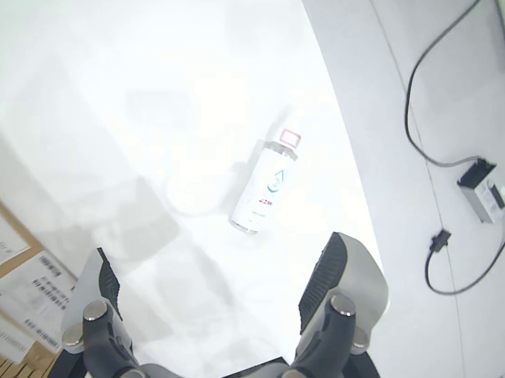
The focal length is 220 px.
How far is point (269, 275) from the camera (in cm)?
31.4
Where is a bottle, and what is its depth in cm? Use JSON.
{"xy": [267, 186], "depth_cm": 23.0}
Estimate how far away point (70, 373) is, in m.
0.072
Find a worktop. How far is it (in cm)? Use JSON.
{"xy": [167, 97], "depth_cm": 23.1}
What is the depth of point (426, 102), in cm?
71.0
